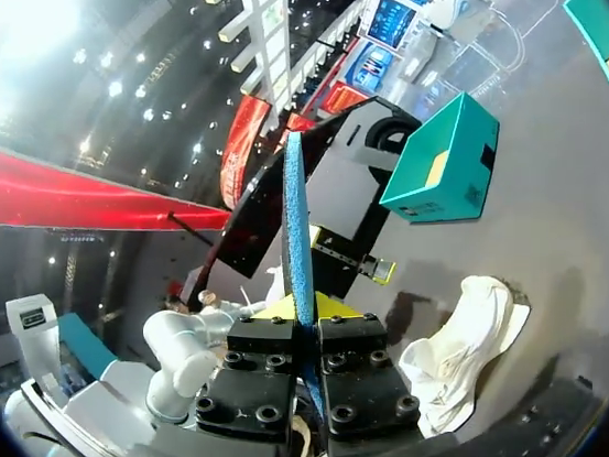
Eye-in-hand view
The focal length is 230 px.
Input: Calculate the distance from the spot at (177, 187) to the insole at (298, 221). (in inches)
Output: 273.4 in
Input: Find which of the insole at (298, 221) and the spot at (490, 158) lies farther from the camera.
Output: the spot at (490, 158)
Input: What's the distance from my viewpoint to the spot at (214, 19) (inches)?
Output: 153.2 in
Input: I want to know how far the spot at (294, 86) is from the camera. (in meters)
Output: 6.410 m
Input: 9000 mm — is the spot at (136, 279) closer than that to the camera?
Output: yes
